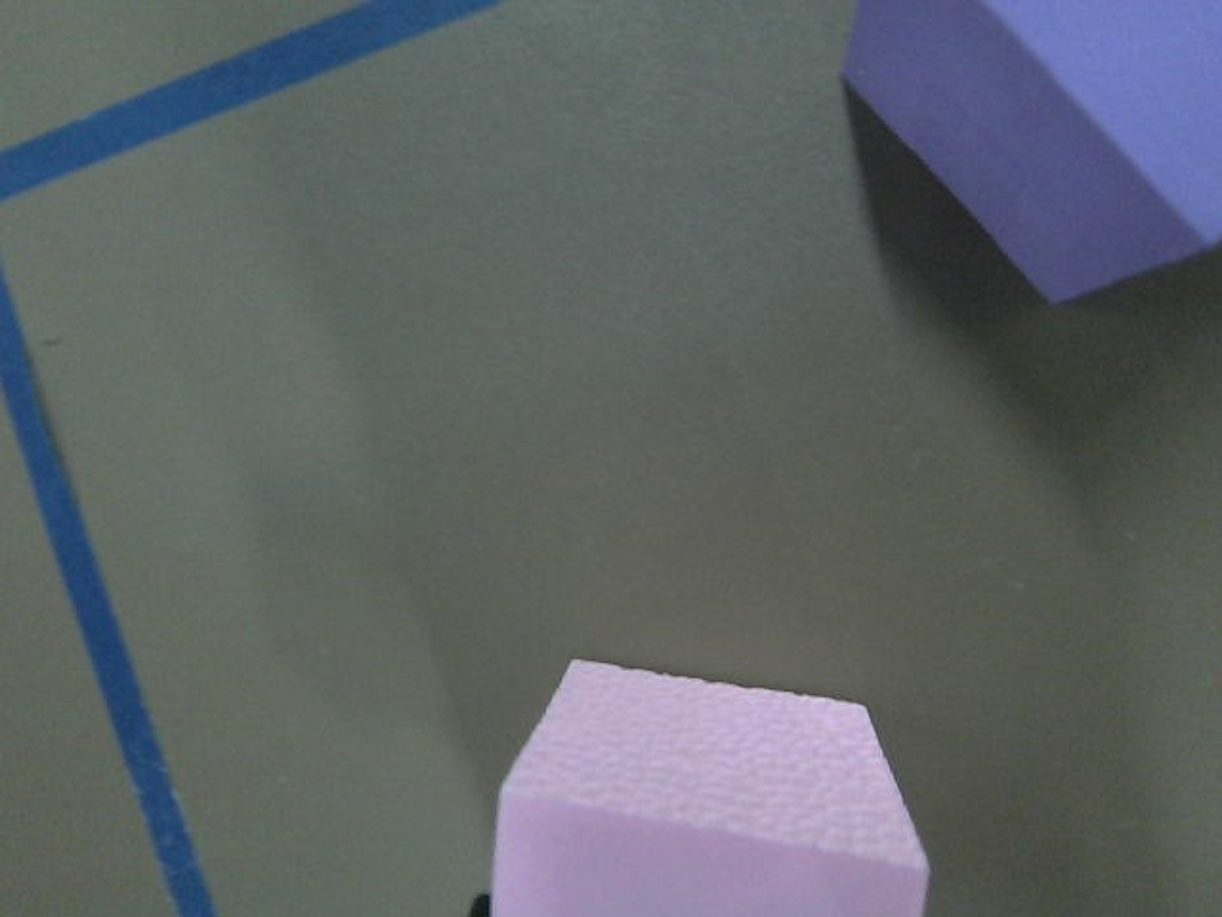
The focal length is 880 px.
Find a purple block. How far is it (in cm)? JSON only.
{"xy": [663, 797], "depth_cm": 12.9}
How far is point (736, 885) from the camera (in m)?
0.121
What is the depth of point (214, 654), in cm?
19.9
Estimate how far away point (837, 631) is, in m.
0.179
